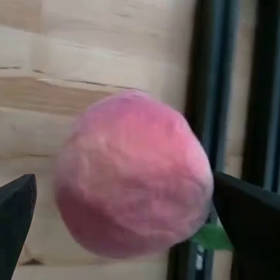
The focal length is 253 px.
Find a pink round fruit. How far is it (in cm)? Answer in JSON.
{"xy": [131, 175], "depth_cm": 8.3}
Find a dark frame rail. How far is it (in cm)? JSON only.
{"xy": [254, 92], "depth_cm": 18.8}
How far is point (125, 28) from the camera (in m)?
0.157
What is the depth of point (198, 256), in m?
0.164
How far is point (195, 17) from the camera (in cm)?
17.2
